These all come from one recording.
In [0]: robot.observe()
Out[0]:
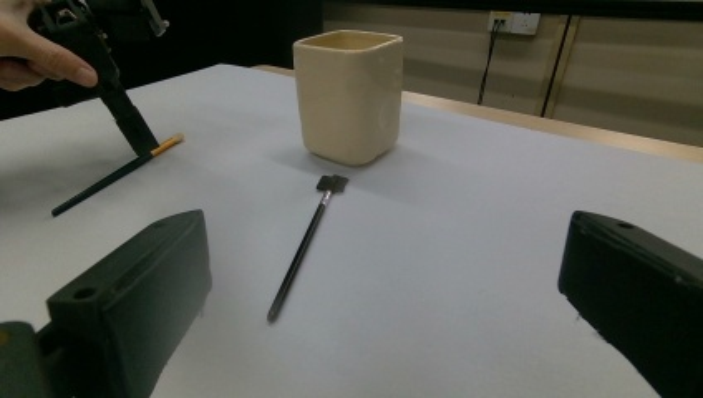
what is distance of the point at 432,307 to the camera About 0.213 m
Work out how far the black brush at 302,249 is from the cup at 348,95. About 0.138 m
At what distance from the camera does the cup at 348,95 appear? About 0.306 m
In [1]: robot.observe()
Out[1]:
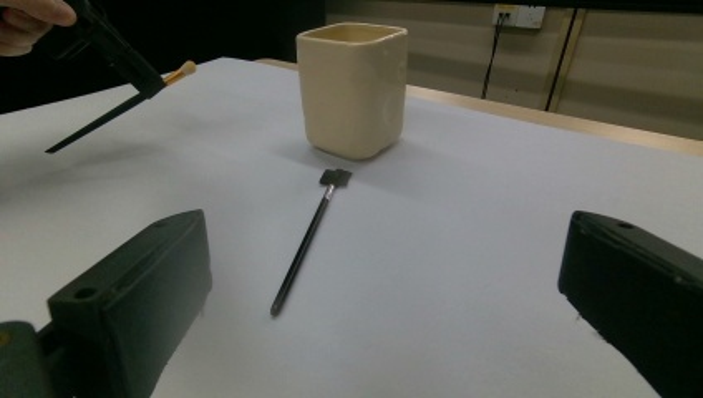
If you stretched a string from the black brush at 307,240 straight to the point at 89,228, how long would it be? About 0.174 m
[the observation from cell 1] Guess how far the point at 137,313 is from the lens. About 0.061 m
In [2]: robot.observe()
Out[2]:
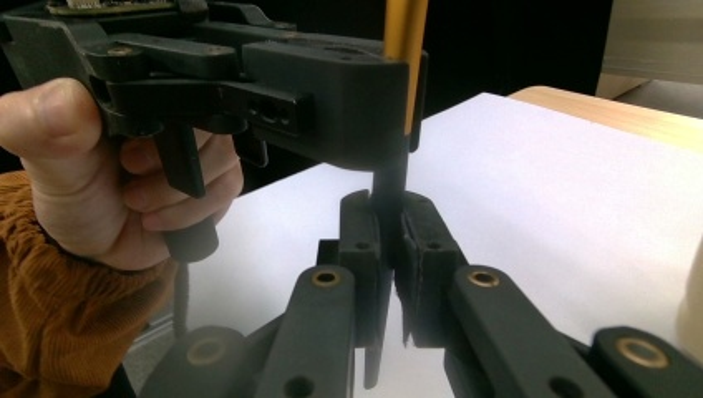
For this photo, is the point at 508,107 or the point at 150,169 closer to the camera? The point at 150,169
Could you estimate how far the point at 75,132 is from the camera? About 0.102 m
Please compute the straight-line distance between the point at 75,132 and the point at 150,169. About 0.038 m
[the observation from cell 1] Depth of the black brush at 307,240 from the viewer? About 0.255 m
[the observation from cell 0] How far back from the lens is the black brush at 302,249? About 0.254 m
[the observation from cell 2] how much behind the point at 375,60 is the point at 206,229 About 0.092 m
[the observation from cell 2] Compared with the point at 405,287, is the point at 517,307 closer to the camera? Yep
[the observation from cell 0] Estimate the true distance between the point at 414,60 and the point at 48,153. About 1.436 m
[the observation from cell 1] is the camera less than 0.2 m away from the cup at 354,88 Nope
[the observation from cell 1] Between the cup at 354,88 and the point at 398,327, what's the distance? About 0.196 m
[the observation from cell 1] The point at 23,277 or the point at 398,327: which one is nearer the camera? The point at 398,327
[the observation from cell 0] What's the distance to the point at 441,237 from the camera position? About 0.265 m
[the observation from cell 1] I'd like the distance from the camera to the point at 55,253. About 0.256 m
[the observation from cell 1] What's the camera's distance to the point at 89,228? About 0.278 m
